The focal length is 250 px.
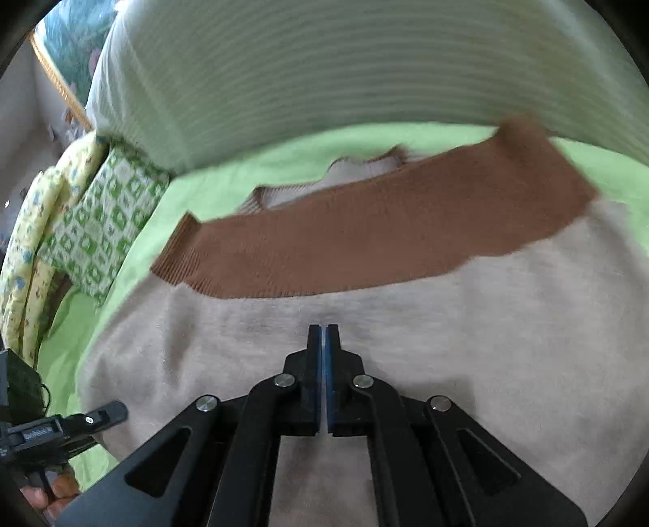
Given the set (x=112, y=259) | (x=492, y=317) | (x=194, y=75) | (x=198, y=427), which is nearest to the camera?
(x=198, y=427)

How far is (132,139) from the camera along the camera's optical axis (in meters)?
0.304

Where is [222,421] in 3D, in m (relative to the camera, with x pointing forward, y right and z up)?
(0.065, -0.032, -0.048)

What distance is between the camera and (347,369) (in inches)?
3.47

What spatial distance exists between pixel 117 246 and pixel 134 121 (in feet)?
0.791

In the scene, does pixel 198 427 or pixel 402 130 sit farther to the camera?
pixel 402 130

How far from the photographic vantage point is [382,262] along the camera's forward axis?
0.144 meters

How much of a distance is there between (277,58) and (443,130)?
0.148 metres

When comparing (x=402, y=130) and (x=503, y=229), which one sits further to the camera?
(x=402, y=130)

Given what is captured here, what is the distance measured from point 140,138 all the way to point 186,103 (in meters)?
0.170

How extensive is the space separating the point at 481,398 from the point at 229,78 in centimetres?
31.5

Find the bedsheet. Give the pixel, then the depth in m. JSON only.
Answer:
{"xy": [227, 174], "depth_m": 0.282}

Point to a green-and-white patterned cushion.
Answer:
(106, 215)

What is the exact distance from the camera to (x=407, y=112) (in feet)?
0.532

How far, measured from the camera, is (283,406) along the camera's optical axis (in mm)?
71

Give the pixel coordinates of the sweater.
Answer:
(446, 345)

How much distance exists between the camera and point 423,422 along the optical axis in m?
0.064

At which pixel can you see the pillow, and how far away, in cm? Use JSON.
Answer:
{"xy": [345, 73], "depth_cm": 15.2}

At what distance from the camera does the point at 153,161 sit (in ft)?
1.164

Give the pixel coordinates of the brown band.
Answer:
[385,235]

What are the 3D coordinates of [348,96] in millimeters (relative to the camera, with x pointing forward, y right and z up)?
(171, 21, 145)

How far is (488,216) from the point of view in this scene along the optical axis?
12.8cm
